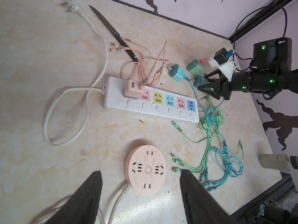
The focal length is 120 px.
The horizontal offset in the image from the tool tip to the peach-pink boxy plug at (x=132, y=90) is 1.7 cm left.
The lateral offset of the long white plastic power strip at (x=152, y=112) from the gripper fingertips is 3.6 cm right.
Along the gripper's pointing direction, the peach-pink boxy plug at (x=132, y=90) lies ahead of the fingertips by 20.6 cm.
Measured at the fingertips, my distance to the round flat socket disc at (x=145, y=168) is 21.3 cm.
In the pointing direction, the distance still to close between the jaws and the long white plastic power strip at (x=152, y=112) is 23.6 cm.
